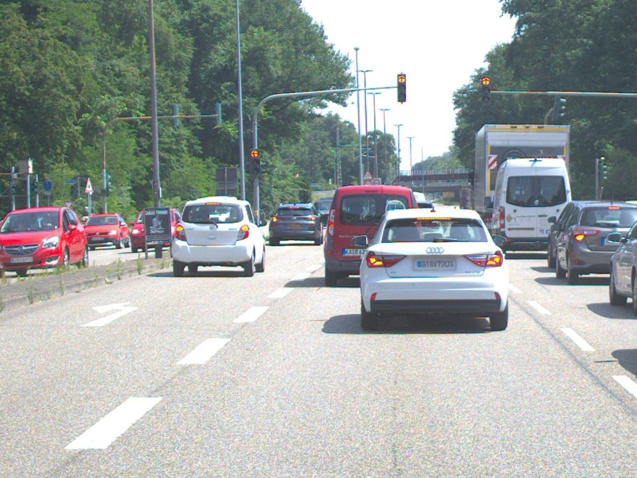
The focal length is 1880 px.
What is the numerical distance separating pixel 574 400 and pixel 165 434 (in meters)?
3.56

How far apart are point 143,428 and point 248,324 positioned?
34.0 feet

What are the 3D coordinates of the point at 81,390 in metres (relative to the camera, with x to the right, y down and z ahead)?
(-1.90, 1.20, 15.16)

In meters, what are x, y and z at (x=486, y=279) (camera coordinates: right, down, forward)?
(1.89, 0.45, 21.05)

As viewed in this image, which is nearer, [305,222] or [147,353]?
[147,353]

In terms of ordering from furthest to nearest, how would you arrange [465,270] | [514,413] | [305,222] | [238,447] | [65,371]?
[305,222] → [465,270] → [65,371] → [514,413] → [238,447]

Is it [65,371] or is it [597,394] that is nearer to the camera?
[597,394]

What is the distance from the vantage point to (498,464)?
10943 millimetres

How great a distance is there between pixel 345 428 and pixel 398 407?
1.37 m

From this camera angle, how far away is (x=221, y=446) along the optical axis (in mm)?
11838

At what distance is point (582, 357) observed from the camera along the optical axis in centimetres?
1837

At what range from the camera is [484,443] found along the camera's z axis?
11889 mm

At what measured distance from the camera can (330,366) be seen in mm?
17287

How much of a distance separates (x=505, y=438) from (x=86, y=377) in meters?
5.30

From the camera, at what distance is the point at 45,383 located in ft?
51.8

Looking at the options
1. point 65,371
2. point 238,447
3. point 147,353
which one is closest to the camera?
point 238,447

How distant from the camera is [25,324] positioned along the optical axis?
75.0 feet

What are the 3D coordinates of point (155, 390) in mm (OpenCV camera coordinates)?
(-1314, 1209, 15190)

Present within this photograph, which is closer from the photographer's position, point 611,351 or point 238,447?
point 238,447

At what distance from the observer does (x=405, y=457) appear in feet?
36.8

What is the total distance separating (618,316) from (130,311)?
6.61 m

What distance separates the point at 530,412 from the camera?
44.8ft

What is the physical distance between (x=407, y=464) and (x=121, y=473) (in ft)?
5.45
